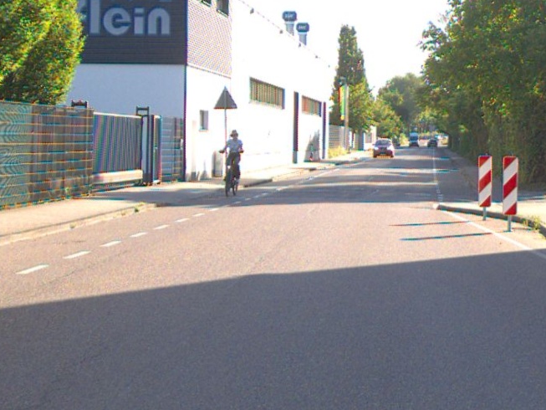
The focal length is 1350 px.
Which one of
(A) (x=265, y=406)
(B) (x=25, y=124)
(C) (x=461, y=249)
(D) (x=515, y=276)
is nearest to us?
(A) (x=265, y=406)

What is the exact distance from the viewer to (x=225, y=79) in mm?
55579

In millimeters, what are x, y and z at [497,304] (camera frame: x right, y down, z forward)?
(2191, 922, 13091)

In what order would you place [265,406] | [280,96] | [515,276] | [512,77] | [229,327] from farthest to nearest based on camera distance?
[280,96]
[512,77]
[515,276]
[229,327]
[265,406]

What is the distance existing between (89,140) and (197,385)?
2570 centimetres

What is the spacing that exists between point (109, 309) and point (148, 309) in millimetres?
353

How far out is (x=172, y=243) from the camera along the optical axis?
20717mm

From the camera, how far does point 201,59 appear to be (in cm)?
4955

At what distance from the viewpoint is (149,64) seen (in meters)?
47.0

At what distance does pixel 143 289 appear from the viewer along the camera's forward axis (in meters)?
14.2

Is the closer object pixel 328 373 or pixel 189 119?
pixel 328 373

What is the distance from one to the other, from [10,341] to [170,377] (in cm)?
219

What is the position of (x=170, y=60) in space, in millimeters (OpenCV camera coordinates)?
(-3510, -4768, 47018)

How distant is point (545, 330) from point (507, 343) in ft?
3.18

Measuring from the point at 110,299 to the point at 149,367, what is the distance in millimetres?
4000

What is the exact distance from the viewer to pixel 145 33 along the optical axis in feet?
154

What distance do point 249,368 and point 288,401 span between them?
3.90ft

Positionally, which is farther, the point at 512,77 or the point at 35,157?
the point at 512,77

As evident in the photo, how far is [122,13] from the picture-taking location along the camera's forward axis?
4708 cm

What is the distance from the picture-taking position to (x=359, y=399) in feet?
27.1

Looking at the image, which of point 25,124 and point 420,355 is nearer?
point 420,355

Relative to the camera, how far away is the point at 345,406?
317 inches

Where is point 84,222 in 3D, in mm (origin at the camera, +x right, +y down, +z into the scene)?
(-3480, 300, 25491)
